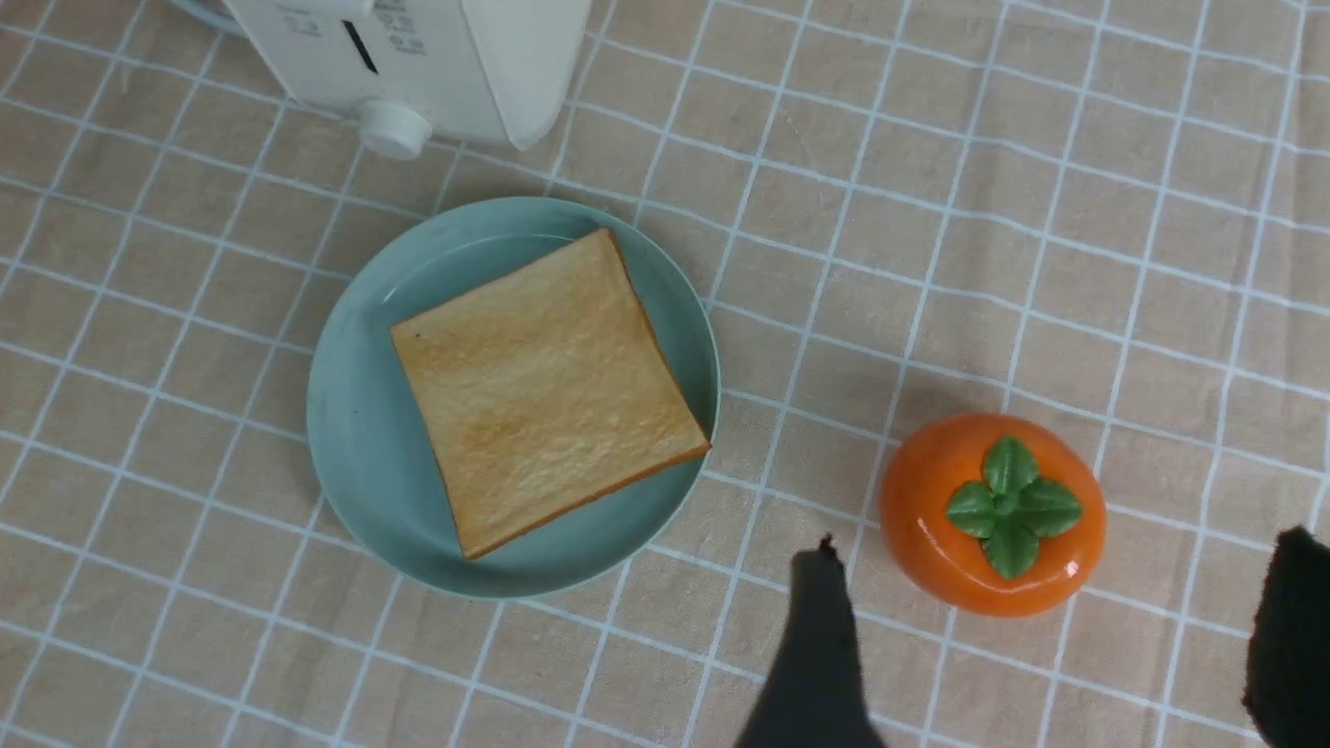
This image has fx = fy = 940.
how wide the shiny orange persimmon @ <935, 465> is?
8.7cm
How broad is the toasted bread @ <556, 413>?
10.5cm
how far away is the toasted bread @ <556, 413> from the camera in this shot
40.2cm
